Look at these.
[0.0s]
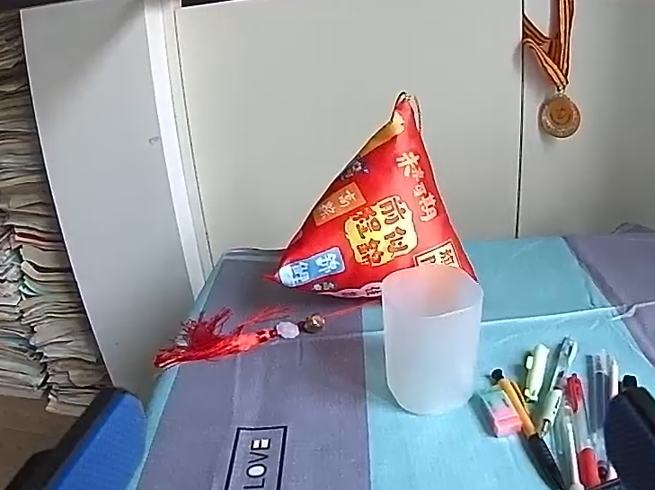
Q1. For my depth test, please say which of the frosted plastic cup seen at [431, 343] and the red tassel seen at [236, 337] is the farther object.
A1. red tassel

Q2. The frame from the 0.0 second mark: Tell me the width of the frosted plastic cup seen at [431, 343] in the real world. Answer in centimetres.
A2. 7.0

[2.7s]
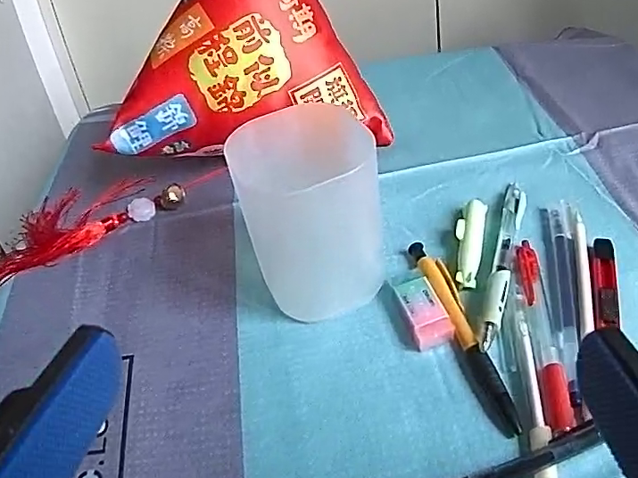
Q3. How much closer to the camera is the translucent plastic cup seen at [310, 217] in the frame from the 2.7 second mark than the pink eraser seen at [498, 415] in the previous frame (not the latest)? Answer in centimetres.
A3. 14.7

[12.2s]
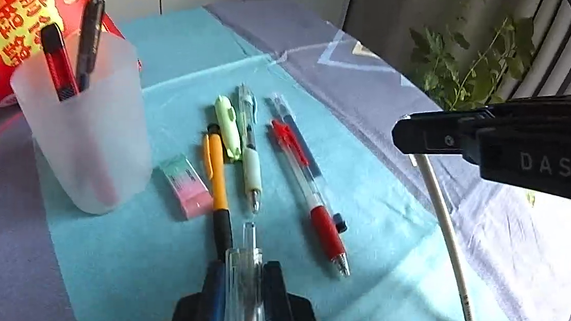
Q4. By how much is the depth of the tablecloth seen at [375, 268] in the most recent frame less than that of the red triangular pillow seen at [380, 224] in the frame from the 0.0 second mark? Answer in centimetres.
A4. 30.9

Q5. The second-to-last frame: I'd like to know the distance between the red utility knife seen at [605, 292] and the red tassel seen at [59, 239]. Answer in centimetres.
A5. 35.9

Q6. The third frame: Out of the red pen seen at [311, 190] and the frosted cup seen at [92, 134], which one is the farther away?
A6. red pen

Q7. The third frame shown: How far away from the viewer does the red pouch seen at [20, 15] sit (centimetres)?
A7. 17.4

